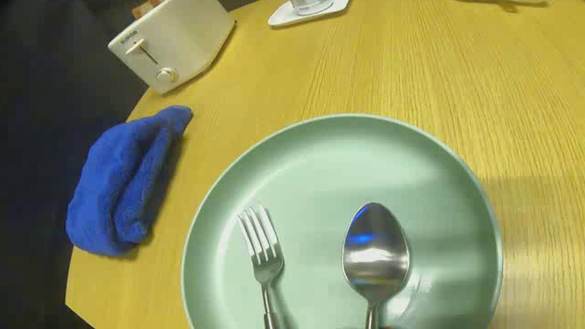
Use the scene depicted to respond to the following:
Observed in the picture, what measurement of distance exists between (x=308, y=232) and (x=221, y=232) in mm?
72

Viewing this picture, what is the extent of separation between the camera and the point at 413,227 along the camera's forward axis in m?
0.157

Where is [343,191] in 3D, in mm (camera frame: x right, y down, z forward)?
(34, 21, 195)

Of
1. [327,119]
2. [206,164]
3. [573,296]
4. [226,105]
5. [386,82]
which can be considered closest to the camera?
[573,296]

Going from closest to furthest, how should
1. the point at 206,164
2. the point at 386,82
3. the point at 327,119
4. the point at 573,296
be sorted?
the point at 573,296 → the point at 327,119 → the point at 386,82 → the point at 206,164

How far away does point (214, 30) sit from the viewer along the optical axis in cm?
44.1

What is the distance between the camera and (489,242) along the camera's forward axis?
118mm

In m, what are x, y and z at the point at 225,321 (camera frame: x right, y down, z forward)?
(-0.055, 0.121, 0.176)

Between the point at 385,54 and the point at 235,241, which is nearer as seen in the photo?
the point at 235,241

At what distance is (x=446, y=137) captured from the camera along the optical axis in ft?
0.637

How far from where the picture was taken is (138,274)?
0.264 meters

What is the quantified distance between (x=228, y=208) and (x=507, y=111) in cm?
23.6

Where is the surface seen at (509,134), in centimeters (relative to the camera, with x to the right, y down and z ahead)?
(15.4, -3.3, 17.1)

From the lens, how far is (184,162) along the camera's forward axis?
0.322m

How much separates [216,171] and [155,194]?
0.279ft

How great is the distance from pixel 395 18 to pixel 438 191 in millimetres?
307

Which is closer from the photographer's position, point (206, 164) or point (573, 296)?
point (573, 296)

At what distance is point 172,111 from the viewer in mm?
329

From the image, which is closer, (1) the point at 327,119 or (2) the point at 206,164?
(1) the point at 327,119

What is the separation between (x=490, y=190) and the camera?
156mm

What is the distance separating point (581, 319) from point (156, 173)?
384 millimetres

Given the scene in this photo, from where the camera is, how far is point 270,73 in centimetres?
35.4

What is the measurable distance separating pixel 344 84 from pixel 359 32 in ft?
0.410
